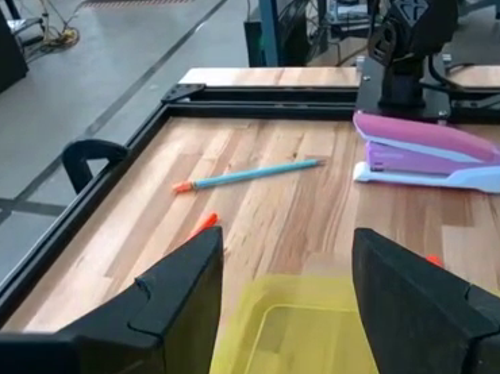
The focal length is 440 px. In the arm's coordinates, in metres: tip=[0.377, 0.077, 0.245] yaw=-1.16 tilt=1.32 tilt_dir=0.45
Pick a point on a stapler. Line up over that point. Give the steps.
Stapler: at (422, 154)
Spot straight below the gripper: below the picture
Error right in the picture ≈ 0.143 m
Error up in the picture ≈ 0.326 m
Picture right, in the arm's axes = (cos(yaw), sin(yaw)) = (cos(-1.16), sin(-1.16)) = (0.399, -0.917)
Picture up, in the arm's axes = (-sin(yaw), cos(yaw)) = (0.917, 0.399)
Move = error right × picture right + error up × picture up = 0.143 × (0.399, -0.917) + 0.326 × (0.917, 0.399) = (0.356, -0.001) m
Goal = tip + move = (0.377, 0.077) + (0.356, -0.001) = (0.733, 0.076) m
Distance to move = √(0.356² + (-0.001)²) = 0.356 m
Lined up before the move (within 0.02 m)? 0.356 ≥ 0.02, so no
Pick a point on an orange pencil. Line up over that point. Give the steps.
Orange pencil: at (212, 218)
Spot straight below the gripper: below the picture
Error right in the picture ≈ -0.097 m
Error up in the picture ≈ 0.311 m
Picture right, in the arm's axes = (cos(yaw), sin(yaw)) = (cos(-1.16), sin(-1.16)) = (0.399, -0.917)
Picture up, in the arm's axes = (-sin(yaw), cos(yaw)) = (0.917, 0.399)
Move = error right × picture right + error up × picture up = -0.097 × (0.399, -0.917) + 0.311 × (0.917, 0.399) = (0.246, 0.213) m
Goal = tip + move = (0.377, 0.077) + (0.246, 0.213) = (0.623, 0.290) m
Distance to move = √(0.246² + 0.213²) = 0.325 m
Lined up before the move (within 0.02 m)? 0.325 ≥ 0.02, so no
